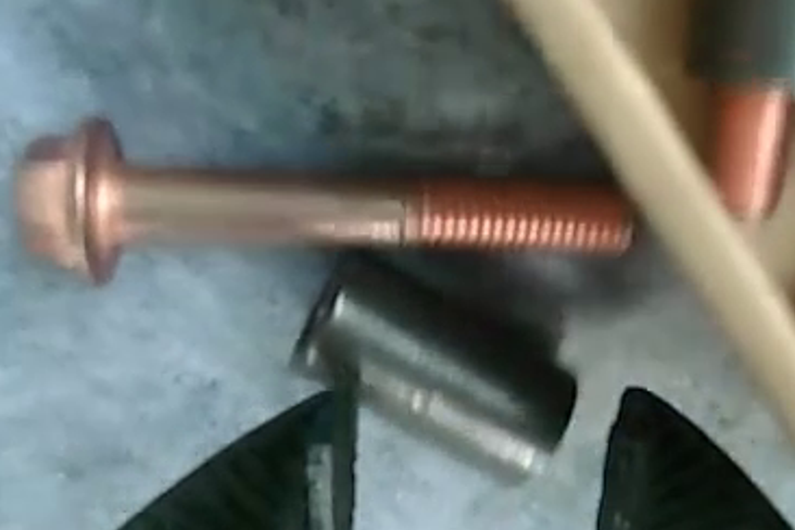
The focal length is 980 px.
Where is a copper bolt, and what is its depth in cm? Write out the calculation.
Location: (87, 203)
Edge pixels: (16, 200), (624, 200)
Apparent size = 624 - 16 = 608 px
Actual size ~ 7.3 cm
Distance from the camera = focal length * actual size / apparent size = 980 * 7.3 / 608 = 11.8 cm
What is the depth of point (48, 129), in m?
0.121
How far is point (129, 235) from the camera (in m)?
0.120
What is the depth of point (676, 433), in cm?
11.4
